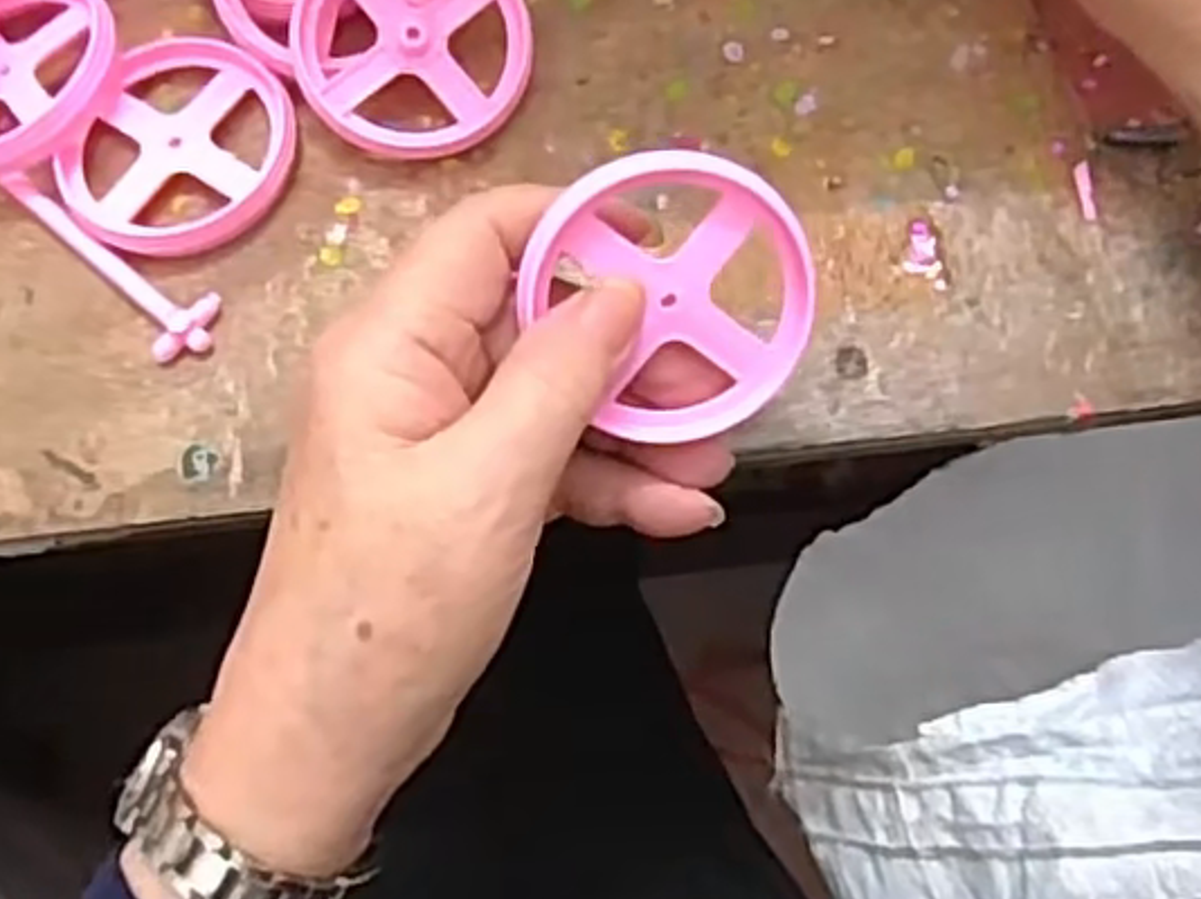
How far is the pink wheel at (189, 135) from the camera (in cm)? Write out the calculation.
Edges: (54, 152), (298, 150)
Actual span ~ 6.7 cm
Apparent span = sqrt((298 - 54)**2 + (152 - 150)**2) = 244 px
Focal length ~ 1270 px
Distance from the camera = focal length * actual span / apparent span = 1270 * 6.7 / 244 = 34.9 cm
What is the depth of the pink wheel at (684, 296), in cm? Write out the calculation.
Edges: (514, 296), (817, 296)
Actual span ~ 6.6 cm
Apparent span = 817 - 514 = 303 px
Distance from the camera = focal length * actual span / apparent span = 1270 * 6.6 / 303 = 27.7 cm
